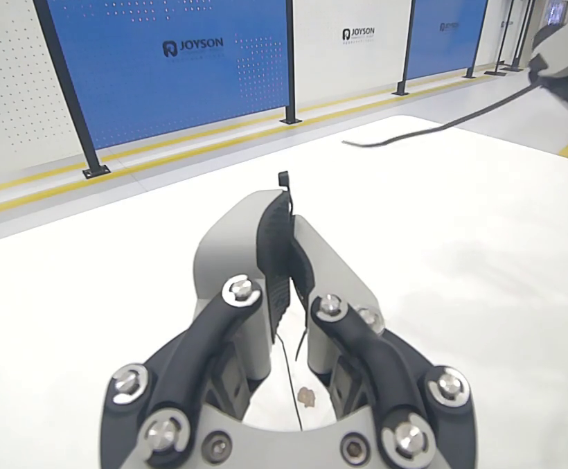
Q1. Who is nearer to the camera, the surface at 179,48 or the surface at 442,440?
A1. surface at 442,440

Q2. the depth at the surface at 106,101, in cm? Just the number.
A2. 182.6

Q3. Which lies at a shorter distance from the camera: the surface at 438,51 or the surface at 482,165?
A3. surface at 482,165

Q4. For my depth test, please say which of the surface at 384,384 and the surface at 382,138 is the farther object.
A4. surface at 382,138

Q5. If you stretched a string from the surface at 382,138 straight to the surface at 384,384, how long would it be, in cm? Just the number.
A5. 58.5

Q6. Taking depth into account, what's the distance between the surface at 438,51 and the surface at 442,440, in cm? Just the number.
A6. 406.5

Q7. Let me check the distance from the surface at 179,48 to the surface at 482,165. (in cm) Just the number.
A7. 199.9

